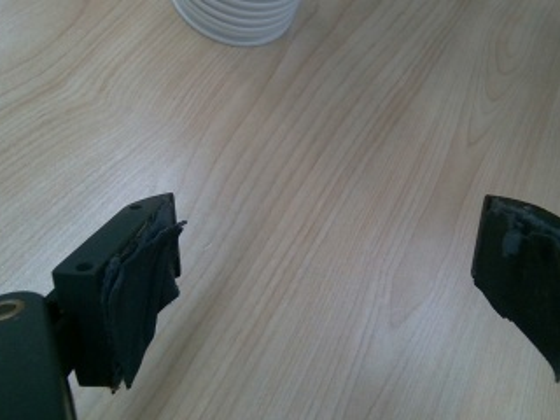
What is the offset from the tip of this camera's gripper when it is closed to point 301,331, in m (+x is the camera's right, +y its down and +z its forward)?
(-0.002, 0.046, 0.055)

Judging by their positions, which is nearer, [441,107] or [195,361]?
[195,361]

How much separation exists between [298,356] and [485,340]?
0.334ft

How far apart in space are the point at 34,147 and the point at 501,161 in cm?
25.6

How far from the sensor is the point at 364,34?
240 millimetres

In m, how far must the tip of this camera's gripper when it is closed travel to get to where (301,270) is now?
0.07

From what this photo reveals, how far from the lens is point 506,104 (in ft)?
0.84

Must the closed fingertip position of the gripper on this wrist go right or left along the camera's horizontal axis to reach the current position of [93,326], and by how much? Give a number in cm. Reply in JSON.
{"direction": "left", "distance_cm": 4.1}

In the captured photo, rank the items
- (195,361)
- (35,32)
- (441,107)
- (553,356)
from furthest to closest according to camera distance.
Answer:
1. (441,107)
2. (35,32)
3. (195,361)
4. (553,356)

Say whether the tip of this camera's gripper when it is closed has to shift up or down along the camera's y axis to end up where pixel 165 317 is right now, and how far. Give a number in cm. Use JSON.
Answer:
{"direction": "down", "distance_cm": 3.6}

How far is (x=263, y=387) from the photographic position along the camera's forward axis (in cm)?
15.7

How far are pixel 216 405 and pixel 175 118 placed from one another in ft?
0.42

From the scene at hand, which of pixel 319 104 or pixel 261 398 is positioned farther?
pixel 319 104

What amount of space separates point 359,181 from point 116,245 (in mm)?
157

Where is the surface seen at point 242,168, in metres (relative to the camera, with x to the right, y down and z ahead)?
(-0.018, -0.020, 0.187)

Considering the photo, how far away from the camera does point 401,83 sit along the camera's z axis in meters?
0.23

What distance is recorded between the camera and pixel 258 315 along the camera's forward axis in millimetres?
166

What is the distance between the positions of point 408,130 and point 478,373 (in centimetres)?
13.6

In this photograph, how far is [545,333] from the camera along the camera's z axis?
6.0 cm

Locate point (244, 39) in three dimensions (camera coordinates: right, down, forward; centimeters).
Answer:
(-1.9, -9.3, 20.6)

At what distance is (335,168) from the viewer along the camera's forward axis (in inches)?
7.93

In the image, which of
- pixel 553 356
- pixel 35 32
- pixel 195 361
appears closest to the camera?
pixel 553 356

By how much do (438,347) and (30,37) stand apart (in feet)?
0.80

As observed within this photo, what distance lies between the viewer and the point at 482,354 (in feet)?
0.62

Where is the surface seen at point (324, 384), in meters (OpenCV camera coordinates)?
(0.019, 0.076, 0.164)

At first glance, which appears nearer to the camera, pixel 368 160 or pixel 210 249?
pixel 210 249

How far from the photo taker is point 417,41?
252 mm
